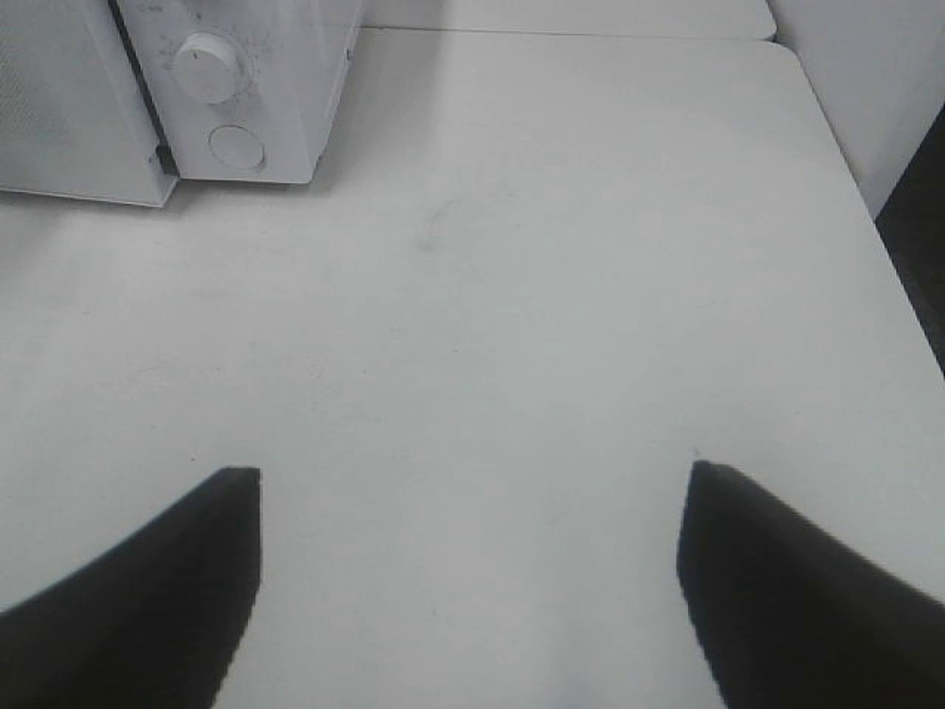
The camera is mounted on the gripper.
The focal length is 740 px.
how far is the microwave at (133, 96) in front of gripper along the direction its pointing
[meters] Still 0.393 meters.
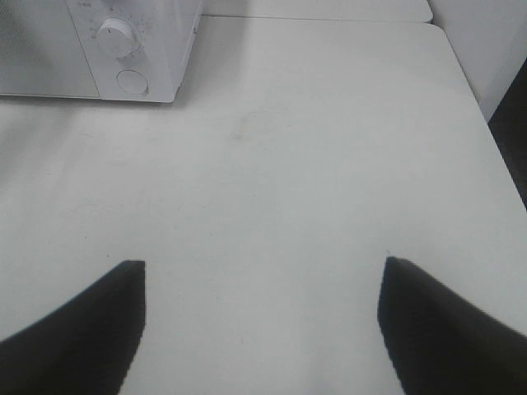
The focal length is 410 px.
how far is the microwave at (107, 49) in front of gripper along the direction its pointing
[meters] Still 0.366 meters.
